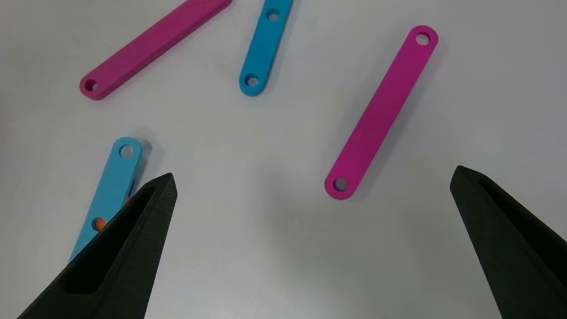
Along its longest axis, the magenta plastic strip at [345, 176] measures 13 centimeters.
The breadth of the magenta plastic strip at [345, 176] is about 2 centimeters.
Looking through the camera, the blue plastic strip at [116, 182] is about 24 centimeters away.
